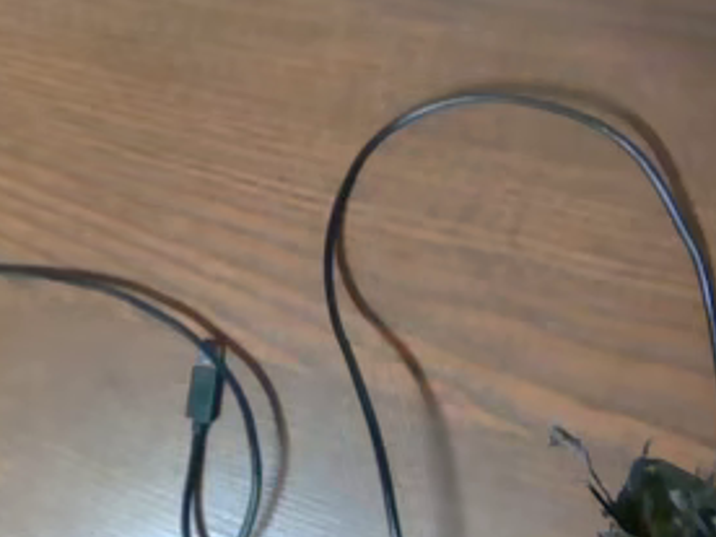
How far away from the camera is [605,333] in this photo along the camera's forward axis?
415 millimetres

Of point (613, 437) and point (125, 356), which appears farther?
point (125, 356)

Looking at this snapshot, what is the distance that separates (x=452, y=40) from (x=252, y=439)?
22.5 centimetres

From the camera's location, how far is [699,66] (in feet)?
1.39

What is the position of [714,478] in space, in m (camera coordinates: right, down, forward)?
(0.147, 0.089, 0.402)

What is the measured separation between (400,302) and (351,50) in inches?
5.26

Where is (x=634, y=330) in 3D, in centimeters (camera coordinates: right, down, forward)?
(11.9, 2.7, 41.3)

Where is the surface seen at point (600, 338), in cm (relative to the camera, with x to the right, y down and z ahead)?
(10.5, 3.1, 41.4)

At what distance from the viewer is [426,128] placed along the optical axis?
43.7 cm

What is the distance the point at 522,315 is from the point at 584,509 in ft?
0.29

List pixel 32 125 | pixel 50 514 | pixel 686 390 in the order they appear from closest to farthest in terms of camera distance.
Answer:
pixel 686 390 < pixel 50 514 < pixel 32 125

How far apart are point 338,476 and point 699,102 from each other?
0.785 feet

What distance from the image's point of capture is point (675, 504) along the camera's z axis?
0.299 feet

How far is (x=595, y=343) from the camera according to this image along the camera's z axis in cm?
41.4

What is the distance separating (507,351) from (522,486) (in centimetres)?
6.1

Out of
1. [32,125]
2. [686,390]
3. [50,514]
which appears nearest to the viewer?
[686,390]

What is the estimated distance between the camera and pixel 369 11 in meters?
0.45

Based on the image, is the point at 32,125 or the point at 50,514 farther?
the point at 32,125

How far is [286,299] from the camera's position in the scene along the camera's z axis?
43.4 centimetres

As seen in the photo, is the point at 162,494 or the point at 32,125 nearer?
the point at 162,494

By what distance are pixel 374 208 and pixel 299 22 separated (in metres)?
0.11

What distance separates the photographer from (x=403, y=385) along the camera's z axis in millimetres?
422

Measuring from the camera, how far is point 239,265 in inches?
17.30
